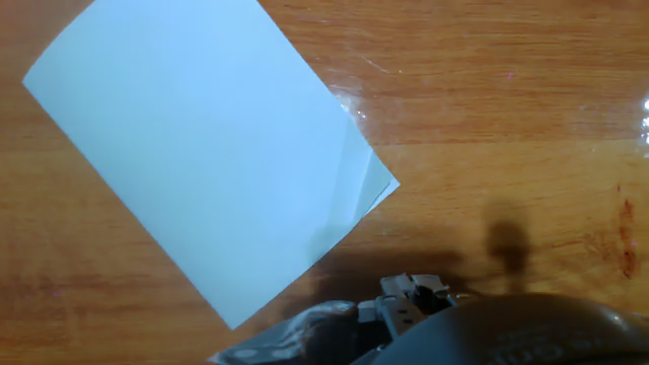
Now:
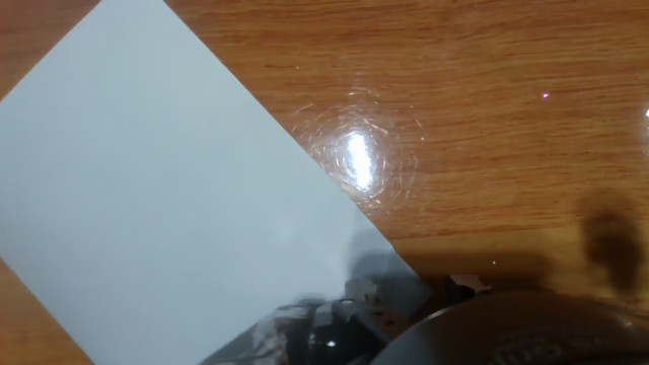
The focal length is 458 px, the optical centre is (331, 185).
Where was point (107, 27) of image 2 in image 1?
out of view
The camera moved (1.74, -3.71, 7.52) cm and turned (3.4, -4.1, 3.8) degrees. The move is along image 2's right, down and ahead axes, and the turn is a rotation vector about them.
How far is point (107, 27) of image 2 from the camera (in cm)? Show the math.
In image 1: out of view, so can't triangulate
Depth ≈ 24.1 cm
